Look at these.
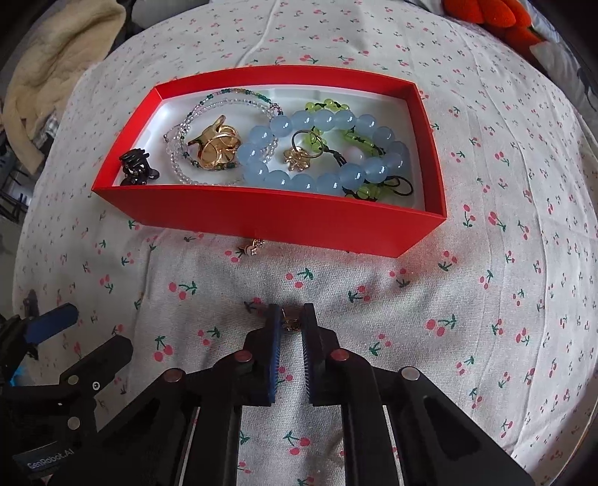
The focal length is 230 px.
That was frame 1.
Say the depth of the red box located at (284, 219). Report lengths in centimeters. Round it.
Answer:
The distance from the camera to the red box located at (284, 219) is 10 cm.
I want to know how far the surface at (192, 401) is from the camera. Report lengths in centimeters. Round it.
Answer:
The surface at (192, 401) has a depth from the camera of 6 cm.
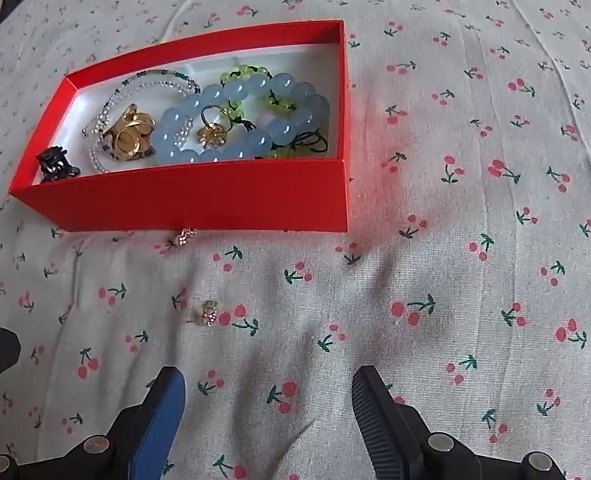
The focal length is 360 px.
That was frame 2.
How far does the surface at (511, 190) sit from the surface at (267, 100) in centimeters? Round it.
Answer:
Measured point to point, the surface at (267, 100) and the surface at (511, 190) are 13 cm apart.
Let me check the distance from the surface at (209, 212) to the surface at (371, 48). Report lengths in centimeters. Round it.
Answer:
Taking depth into account, the surface at (209, 212) and the surface at (371, 48) are 15 cm apart.
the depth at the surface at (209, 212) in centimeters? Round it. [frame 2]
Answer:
The distance between the lens and the surface at (209, 212) is 16 cm.
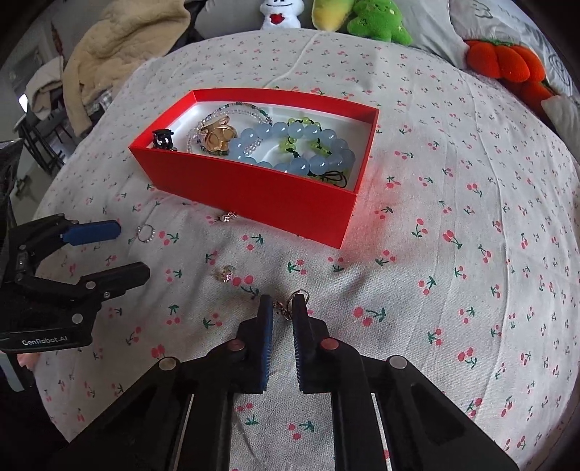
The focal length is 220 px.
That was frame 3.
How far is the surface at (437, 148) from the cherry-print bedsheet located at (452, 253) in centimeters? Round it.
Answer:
Straight-line distance, the surface at (437, 148) to the cherry-print bedsheet located at (452, 253): 12 cm.
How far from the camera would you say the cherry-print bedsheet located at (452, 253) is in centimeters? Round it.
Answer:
Measured from the camera, the cherry-print bedsheet located at (452, 253) is 13 cm away.
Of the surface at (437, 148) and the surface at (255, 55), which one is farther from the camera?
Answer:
Of the two, the surface at (255, 55) and the surface at (437, 148), the farther is the surface at (255, 55).
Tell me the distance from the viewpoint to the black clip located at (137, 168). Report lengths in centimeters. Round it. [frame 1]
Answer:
Seen from the camera, the black clip located at (137, 168) lies at a depth of 10 cm.
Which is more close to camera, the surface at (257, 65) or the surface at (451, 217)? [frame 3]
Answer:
Between the surface at (257, 65) and the surface at (451, 217), the one more in the foreground is the surface at (451, 217).
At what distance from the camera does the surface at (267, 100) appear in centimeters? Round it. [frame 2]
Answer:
The surface at (267, 100) sits 16 cm from the camera.
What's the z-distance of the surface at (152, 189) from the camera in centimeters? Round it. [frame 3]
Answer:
The surface at (152, 189) is at a depth of 19 cm.
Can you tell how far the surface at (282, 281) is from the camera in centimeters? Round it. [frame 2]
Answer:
Relative to the camera, the surface at (282, 281) sits at a depth of 16 cm.
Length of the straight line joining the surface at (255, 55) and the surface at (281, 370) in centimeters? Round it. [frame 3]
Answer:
Taking depth into account, the surface at (255, 55) and the surface at (281, 370) are 46 cm apart.
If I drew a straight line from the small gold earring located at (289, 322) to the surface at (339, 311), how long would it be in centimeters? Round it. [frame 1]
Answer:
The small gold earring located at (289, 322) and the surface at (339, 311) sit about 3 cm from each other.
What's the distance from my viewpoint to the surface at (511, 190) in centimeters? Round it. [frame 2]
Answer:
The surface at (511, 190) has a depth from the camera of 15 cm.
